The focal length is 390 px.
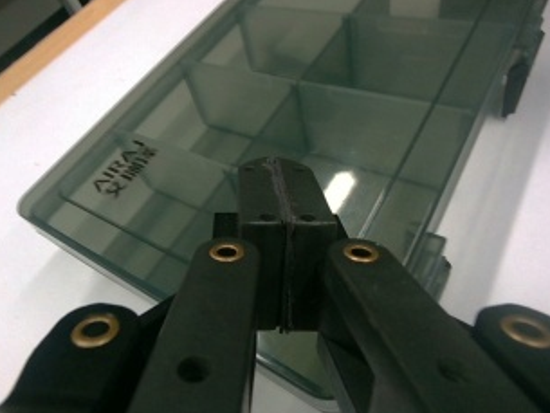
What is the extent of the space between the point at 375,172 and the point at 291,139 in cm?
4.0

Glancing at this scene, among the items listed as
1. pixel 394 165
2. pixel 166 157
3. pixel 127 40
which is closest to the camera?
pixel 166 157

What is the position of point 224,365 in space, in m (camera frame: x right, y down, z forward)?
(-0.007, 0.021, 0.051)

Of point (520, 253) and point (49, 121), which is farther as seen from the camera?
point (49, 121)

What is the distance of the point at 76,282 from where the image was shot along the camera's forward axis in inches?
6.76

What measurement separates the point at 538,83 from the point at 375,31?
3.15 inches

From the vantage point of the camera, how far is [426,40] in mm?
166

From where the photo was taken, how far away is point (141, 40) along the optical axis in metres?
0.297

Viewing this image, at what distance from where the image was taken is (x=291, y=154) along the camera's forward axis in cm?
17.6

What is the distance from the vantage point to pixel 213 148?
0.203 metres

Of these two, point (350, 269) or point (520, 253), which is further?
point (520, 253)

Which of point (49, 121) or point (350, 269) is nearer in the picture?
point (350, 269)

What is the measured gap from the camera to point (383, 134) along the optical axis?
0.155 m

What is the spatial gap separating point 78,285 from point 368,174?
0.456ft

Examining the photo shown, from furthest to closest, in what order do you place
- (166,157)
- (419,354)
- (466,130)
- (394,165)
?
(394,165), (166,157), (466,130), (419,354)

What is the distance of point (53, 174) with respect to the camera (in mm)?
146

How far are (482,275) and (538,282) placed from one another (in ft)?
0.053

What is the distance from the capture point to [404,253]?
0.095m

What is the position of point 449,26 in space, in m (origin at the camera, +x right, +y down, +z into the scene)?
(0.068, -0.071, 0.159)

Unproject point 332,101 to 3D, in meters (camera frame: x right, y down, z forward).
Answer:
(0.022, -0.041, 0.154)

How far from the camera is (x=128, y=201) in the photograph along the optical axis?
132 mm

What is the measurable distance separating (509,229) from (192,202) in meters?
0.114
